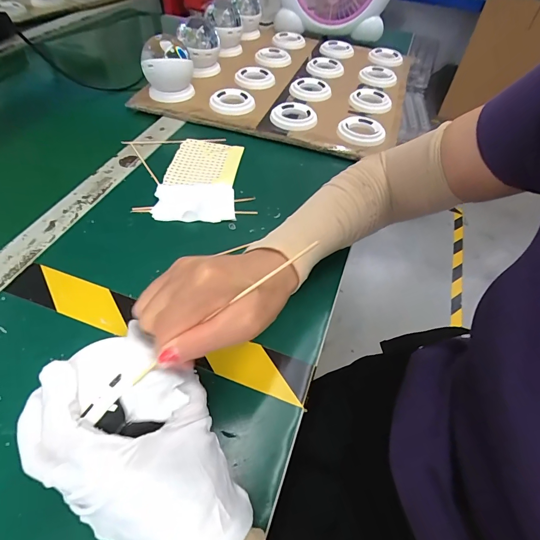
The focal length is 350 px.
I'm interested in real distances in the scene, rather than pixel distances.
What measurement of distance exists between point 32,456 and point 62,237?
0.253m

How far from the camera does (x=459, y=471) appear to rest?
1.012ft

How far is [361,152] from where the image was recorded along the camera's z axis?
1.648 feet

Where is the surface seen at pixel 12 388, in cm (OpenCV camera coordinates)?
(-20.2, 9.3, 27.2)

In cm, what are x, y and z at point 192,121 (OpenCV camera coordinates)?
(-12.3, -23.7, 55.7)

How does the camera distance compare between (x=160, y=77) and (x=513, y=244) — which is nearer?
(x=160, y=77)

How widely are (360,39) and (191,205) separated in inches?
29.36

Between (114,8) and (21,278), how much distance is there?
43.64 inches

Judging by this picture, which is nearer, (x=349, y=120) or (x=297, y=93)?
(x=349, y=120)

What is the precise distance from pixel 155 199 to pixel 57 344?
0.195 m

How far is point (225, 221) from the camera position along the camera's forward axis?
0.407 metres

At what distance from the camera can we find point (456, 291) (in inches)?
54.80

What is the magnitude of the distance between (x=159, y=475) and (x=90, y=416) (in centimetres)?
4.9

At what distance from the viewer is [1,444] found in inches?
9.75

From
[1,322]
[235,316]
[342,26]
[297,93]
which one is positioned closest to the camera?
[235,316]

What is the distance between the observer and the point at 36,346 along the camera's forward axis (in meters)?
0.296

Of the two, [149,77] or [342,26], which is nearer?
[149,77]

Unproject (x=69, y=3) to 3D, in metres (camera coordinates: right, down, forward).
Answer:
(-0.566, -0.752, 0.982)

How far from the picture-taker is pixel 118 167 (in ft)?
1.524

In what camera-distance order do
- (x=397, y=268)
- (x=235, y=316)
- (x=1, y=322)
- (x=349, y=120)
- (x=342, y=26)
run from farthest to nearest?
(x=397, y=268)
(x=342, y=26)
(x=349, y=120)
(x=1, y=322)
(x=235, y=316)

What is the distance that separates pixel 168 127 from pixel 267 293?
1.410ft

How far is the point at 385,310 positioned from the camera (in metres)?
1.804

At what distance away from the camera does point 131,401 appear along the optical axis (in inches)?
7.80
